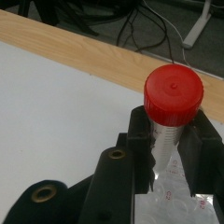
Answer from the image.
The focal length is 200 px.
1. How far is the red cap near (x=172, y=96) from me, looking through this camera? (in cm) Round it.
6 centimeters
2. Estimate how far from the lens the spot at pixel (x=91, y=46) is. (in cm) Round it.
39 centimeters
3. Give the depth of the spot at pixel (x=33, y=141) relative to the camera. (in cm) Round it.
26 centimeters
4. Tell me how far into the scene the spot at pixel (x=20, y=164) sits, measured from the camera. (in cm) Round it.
25 centimeters
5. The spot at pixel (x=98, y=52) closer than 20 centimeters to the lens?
nope
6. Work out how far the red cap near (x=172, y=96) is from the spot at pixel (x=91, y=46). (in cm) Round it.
35 centimeters
